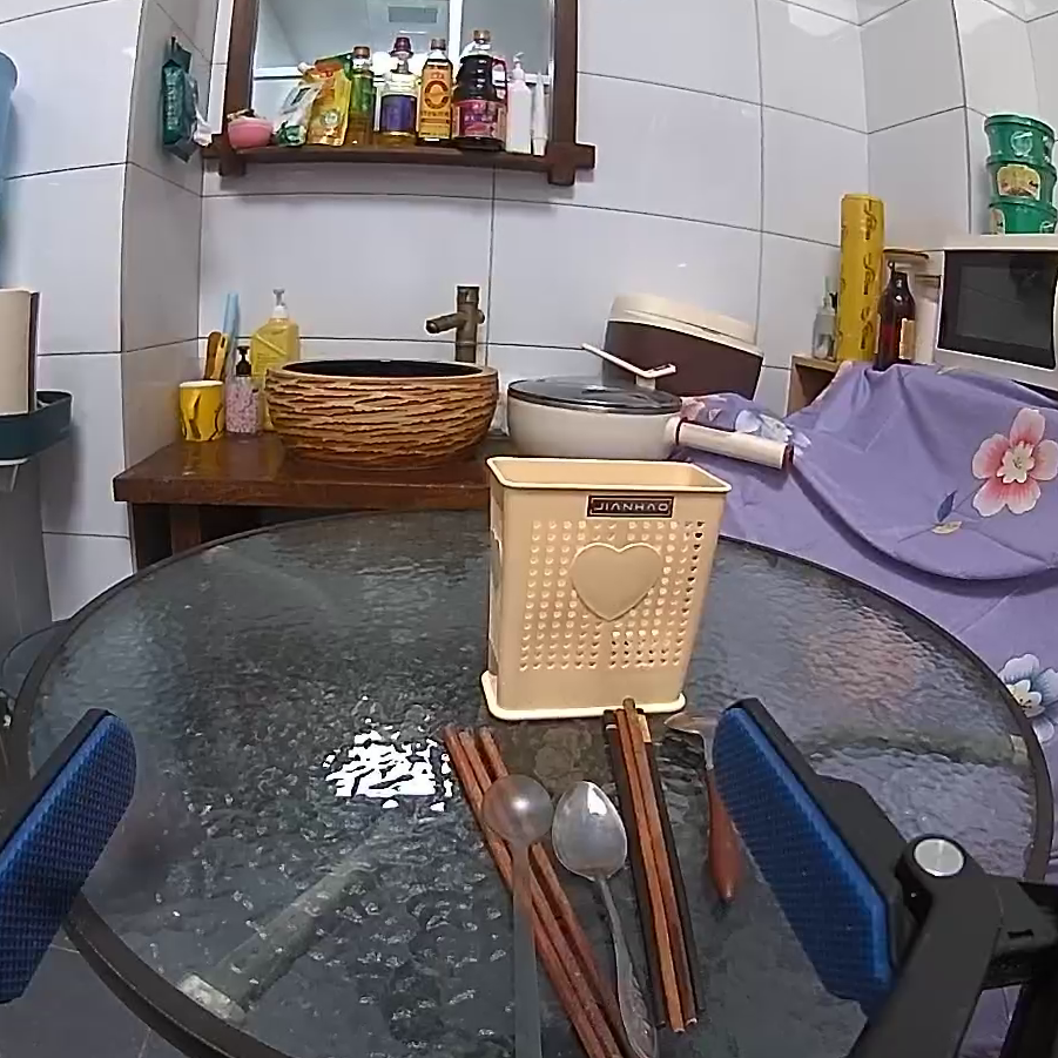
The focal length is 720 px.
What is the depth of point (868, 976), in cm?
5.5
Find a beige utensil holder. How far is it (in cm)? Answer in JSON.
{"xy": [600, 546], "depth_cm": 41.1}
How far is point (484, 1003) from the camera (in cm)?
23.3
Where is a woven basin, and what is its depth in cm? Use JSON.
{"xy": [332, 409], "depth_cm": 104.3}
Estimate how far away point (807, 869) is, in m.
0.075
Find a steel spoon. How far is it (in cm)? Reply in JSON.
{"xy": [587, 833], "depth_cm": 31.6}
